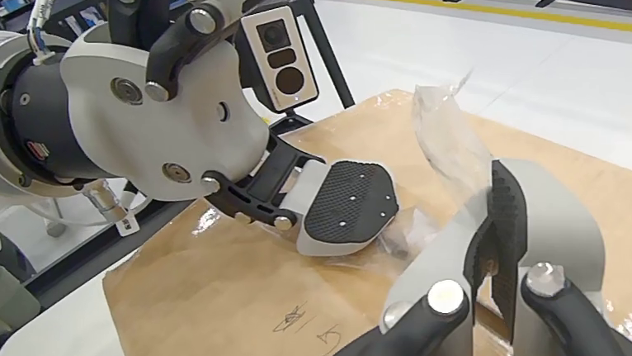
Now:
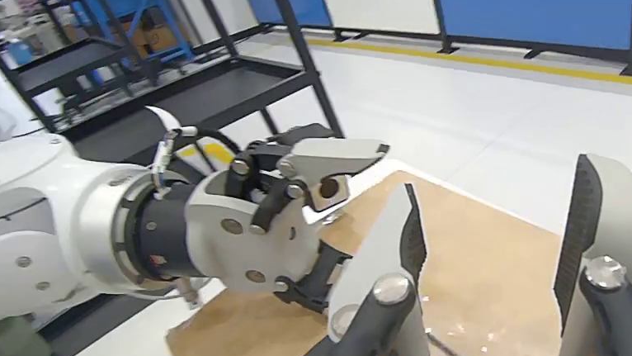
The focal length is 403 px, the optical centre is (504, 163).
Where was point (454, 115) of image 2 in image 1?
[462, 65]
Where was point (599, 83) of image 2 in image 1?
[616, 32]
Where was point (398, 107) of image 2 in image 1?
[403, 57]
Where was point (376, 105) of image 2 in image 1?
[380, 55]
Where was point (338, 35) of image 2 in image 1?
out of view
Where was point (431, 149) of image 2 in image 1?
hidden
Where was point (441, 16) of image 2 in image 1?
out of view
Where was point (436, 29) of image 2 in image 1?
out of view
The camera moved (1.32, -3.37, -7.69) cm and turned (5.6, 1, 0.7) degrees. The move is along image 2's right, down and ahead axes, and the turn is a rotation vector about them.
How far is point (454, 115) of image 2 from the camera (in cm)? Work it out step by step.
In image 1: (462, 65)
Lens distortion: small
With the camera's turn undone = (462, 65) rotated by (-5.6, -1, -0.7) degrees = (455, 106)
Shift in y = 106 - 115 = -9 px, too small to triangulate
Depth ≈ 212.3 cm
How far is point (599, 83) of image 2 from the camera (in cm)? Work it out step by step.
In image 1: (616, 32)
Lens distortion: small
With the camera's turn undone = (616, 32) rotated by (-5.6, -1, -0.7) degrees = (604, 74)
Shift in y = 74 - 83 = -9 px, too small to triangulate
Depth ≈ 223.2 cm
